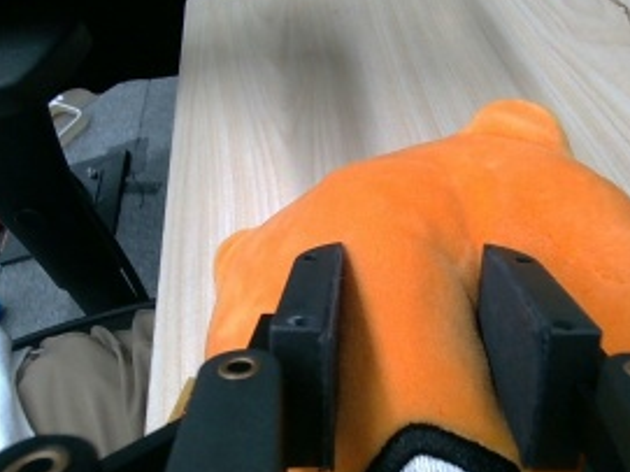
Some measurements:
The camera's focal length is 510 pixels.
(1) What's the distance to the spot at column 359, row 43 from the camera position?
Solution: The depth is 0.312 m.
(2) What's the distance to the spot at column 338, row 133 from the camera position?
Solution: The depth is 0.265 m.
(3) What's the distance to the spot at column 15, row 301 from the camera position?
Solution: The depth is 1.246 m.
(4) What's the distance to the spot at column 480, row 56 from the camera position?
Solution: The depth is 0.273 m.
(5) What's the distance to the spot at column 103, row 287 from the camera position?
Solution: The depth is 0.483 m.
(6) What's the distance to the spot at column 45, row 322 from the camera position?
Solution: The depth is 1.182 m.
